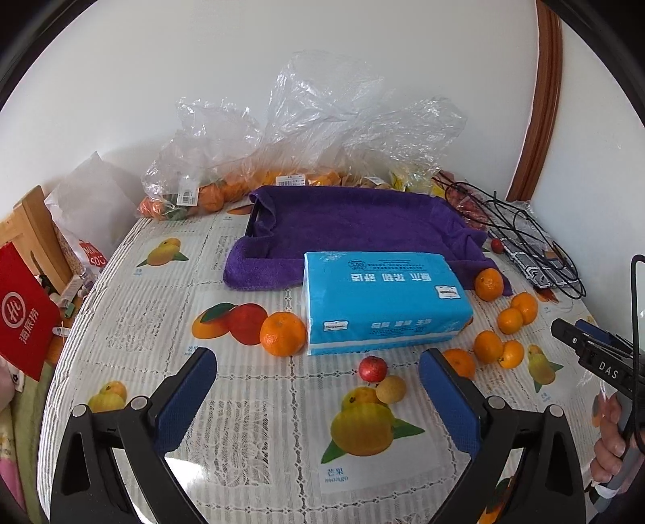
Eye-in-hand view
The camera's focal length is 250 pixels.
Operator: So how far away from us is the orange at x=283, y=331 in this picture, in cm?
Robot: Close to 20.8 cm.
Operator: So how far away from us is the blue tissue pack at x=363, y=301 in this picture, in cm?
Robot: Close to 19.7 cm.
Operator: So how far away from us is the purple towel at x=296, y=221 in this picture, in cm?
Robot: Close to 37.9 cm.
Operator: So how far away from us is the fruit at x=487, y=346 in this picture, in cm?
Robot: Close to 20.5 cm.
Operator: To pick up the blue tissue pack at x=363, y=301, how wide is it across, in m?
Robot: Probably around 0.092 m.
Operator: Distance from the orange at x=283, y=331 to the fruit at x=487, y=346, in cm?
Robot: Close to 20.3 cm.
